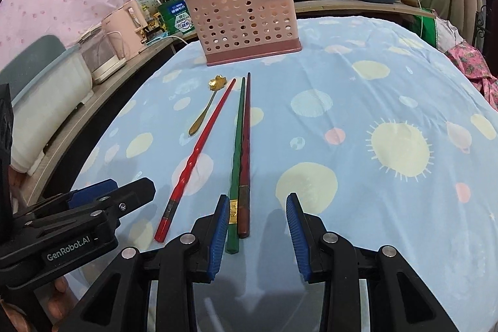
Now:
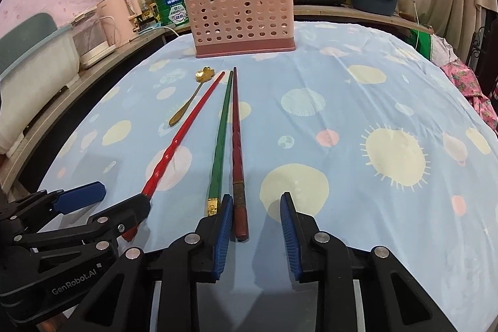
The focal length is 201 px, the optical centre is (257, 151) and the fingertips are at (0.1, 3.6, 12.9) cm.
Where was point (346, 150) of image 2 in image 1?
[352, 146]
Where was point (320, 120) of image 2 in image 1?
[328, 119]
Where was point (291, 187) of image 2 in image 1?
[303, 185]
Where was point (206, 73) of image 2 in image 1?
[218, 81]
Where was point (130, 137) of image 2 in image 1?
[152, 149]
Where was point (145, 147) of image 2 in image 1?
[168, 157]
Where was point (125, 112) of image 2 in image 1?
[144, 125]
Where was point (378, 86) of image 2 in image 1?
[382, 80]
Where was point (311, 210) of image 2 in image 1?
[322, 206]
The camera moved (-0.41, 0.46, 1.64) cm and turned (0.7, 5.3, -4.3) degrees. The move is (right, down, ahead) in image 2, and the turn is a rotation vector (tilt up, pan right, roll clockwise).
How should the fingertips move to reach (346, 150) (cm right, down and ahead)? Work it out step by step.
Match in image 1: (352, 146)
Lens distortion: too large to triangulate
Depth ≈ 14.8 cm
Right of the camera ≈ 7.0 cm
Down from the camera ≈ 0.0 cm
Offset = (right, down, depth) - fingertips = (7.0, 0.0, 14.8) - (0.1, 3.6, 12.9) = (6.9, -3.6, 1.9) cm
Between the fingers? no
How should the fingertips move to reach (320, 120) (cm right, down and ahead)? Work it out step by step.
Match in image 1: (328, 119)
Lens distortion: small
Without the rotation = (328, 119) rotated by (-0.7, -5.3, 4.3) degrees = (310, 127)
Disparity in x = 310 - 320 = -10 px
Pixels from centre = 310 - 257 = 53 px
Depth = (focal length · move right - pixels from centre · move ahead) / disparity = (201 · (-0.41) - 53 · 1.64) / (-10) = (-82.41 - 86.92) / (-10) = -169.33 / (-10) = 16.9 cm
Right of the camera ≈ 5.5 cm
Down from the camera ≈ -2.7 cm
Offset = (right, down, depth) - fingertips = (5.5, -2.7, 16.9) - (0.1, 3.6, 12.9) = (5.4, -6.3, 4.0) cm
Between the fingers? no
